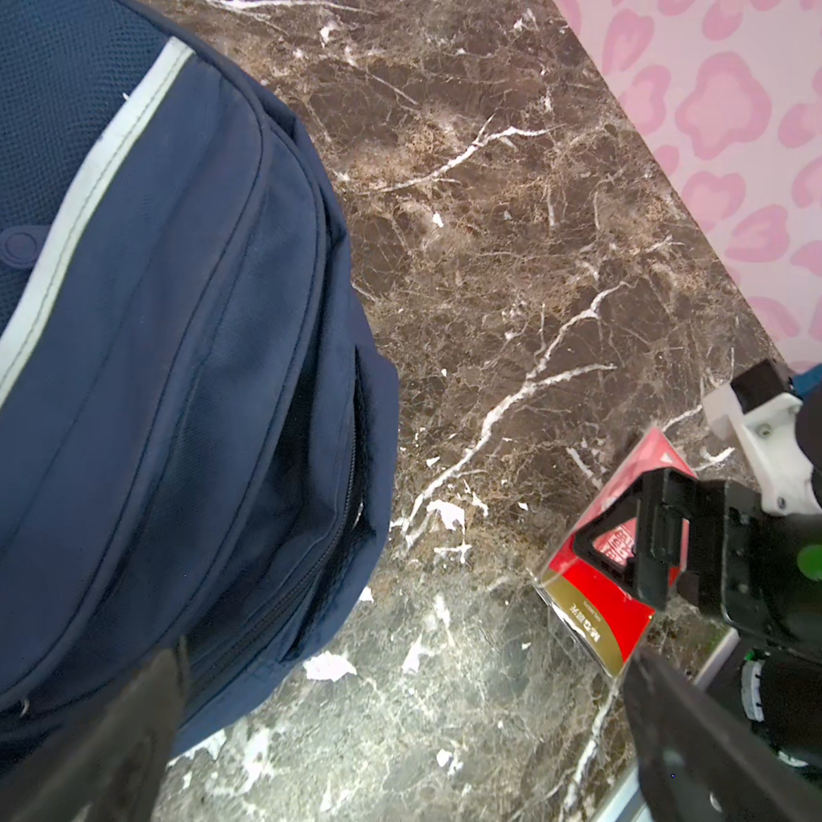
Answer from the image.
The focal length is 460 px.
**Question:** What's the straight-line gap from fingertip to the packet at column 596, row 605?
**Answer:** roughly 25.3cm

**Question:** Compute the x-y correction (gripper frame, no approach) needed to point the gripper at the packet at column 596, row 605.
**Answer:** right: 13.2cm and down: 15.3cm

